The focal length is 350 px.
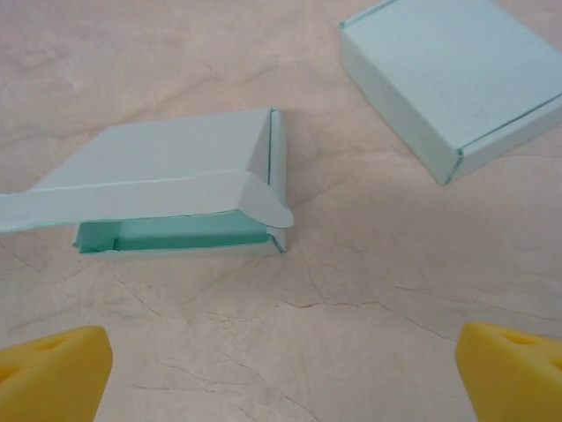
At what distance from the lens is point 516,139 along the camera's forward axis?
239 mm

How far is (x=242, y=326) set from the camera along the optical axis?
0.804ft

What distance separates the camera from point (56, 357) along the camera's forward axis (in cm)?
7.3

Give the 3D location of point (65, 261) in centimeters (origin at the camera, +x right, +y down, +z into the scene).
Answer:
(-18.5, 4.4, 29.3)

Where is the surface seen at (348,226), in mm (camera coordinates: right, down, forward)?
(51, 12, 259)

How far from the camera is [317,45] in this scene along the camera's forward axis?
1.101 ft

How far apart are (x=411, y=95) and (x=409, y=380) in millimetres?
189

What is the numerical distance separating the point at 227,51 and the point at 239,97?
65mm

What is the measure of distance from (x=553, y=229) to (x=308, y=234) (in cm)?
16.5

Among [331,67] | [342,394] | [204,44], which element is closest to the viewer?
[342,394]

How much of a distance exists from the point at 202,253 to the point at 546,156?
0.263 metres

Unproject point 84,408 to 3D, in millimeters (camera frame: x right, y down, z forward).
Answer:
(-47, 48, 82)

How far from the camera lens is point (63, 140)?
34.9 cm

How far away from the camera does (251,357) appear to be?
236 millimetres

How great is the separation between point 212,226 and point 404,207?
0.149 metres

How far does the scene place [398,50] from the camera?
26.3 cm

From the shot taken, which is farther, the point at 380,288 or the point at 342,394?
the point at 380,288

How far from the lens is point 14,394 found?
0.062 meters

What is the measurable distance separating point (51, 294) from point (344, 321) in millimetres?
239

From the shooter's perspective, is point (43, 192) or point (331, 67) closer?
point (43, 192)

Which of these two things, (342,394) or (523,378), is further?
(342,394)

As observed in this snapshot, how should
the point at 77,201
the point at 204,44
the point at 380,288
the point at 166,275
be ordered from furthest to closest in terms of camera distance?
1. the point at 204,44
2. the point at 166,275
3. the point at 380,288
4. the point at 77,201

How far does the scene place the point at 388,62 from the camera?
0.261m
